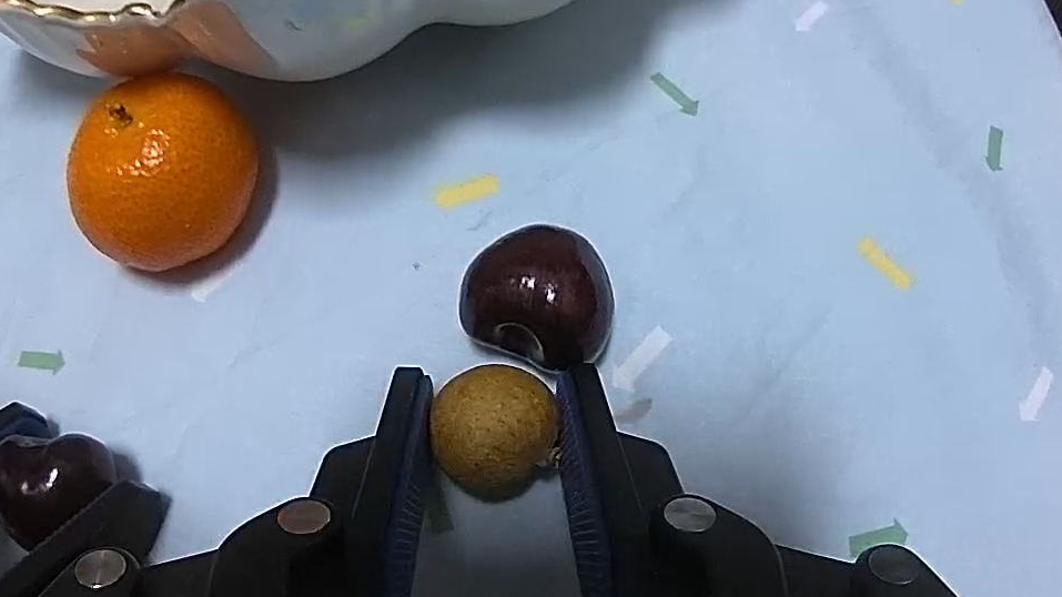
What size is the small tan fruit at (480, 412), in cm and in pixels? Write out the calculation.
Actual span ≈ 2.1 cm
Edge pixels: (449, 380), (534, 469)
Span in the image = √((534 - 449)² + (469 - 380)²) = 123 px
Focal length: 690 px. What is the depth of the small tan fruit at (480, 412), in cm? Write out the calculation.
Distance from the camera = focal length × actual span / span in the image = 690 × 2.1 / 123 = 11.8 cm
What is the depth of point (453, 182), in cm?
16.0
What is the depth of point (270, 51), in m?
0.13
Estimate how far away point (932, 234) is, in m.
0.14
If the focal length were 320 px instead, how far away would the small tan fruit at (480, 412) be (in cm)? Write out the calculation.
Distance from the camera = focal length × actual span / span in the image = 320 × 2.1 / 123 = 5.5 cm
